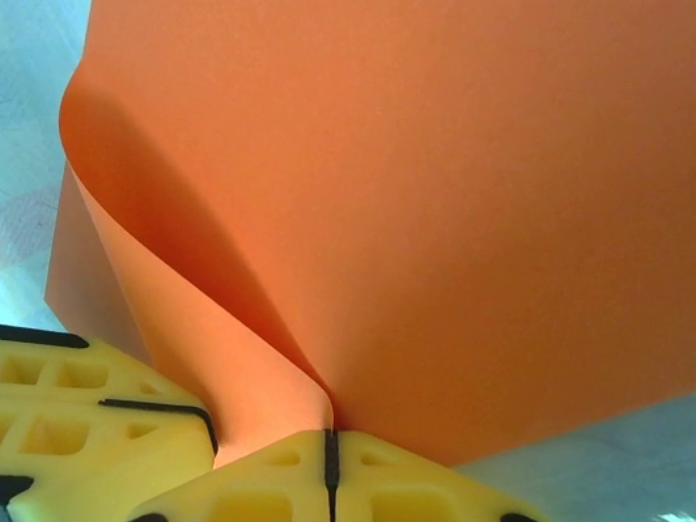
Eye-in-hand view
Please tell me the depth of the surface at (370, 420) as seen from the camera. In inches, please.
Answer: 3.6 in
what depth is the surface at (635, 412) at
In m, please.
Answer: 0.063 m
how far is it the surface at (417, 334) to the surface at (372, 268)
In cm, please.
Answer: 1.2 cm
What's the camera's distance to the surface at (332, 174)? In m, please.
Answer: 0.072 m
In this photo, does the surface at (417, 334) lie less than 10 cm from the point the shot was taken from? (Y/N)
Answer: Y
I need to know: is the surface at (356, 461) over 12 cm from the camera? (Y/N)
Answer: N
